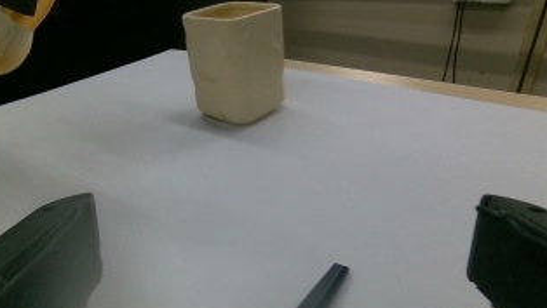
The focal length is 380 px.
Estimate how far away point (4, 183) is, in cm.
34.2
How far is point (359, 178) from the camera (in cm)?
30.0
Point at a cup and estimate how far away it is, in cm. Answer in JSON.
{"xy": [235, 59], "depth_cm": 35.5}
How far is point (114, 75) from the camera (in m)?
0.604
